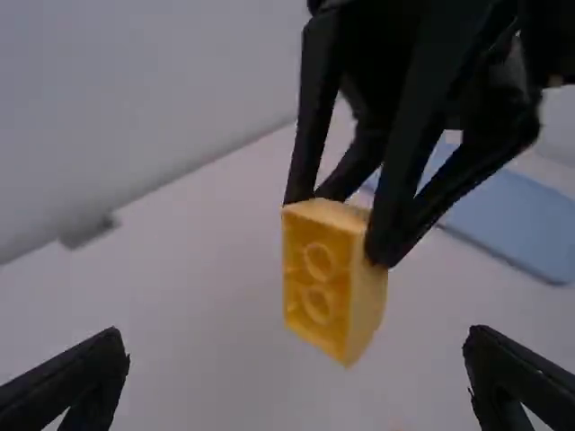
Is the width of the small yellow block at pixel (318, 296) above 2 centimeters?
yep

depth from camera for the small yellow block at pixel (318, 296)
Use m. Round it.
It's about 0.11 meters away.

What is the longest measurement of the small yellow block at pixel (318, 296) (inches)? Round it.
I'd say 2 inches.

